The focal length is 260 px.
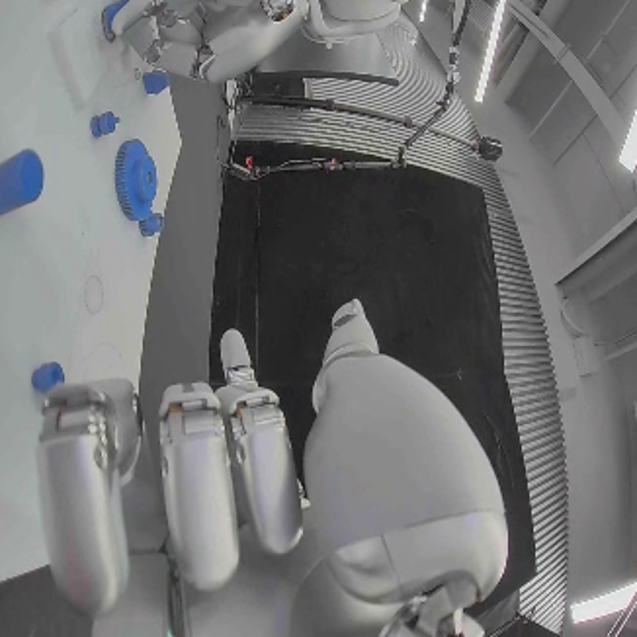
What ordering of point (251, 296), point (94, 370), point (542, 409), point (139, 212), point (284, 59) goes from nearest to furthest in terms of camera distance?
point (94, 370) → point (139, 212) → point (284, 59) → point (251, 296) → point (542, 409)

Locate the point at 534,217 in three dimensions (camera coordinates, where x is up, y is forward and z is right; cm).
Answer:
(70.3, 167.9, 173.7)

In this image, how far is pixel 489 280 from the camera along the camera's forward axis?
4.031 feet

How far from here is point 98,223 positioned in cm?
16.1

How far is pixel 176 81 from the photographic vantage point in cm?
29.2

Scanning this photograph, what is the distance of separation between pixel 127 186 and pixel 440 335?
3.779 feet

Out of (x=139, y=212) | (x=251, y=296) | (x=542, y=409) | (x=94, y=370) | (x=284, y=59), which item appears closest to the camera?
(x=94, y=370)

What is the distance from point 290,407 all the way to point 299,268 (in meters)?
0.416

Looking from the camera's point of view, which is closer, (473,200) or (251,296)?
(251,296)

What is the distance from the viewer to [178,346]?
1.218ft

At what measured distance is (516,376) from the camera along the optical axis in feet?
3.849

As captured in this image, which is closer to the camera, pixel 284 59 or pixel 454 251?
pixel 284 59

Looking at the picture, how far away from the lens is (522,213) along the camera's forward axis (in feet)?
5.349

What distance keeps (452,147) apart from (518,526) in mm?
1795

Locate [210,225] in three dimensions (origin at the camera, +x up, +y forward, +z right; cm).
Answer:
(18.1, 58.9, -25.6)

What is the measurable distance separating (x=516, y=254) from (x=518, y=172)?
0.978m

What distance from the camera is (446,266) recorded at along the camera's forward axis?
1167 millimetres

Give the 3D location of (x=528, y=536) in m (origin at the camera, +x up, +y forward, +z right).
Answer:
(-0.902, 0.943, 1.148)

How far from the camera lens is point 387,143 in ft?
3.943

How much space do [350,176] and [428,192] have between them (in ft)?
1.375

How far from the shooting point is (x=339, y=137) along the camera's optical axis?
1146 millimetres

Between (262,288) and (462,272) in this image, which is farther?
(462,272)

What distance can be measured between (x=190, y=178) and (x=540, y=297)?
1.987 metres
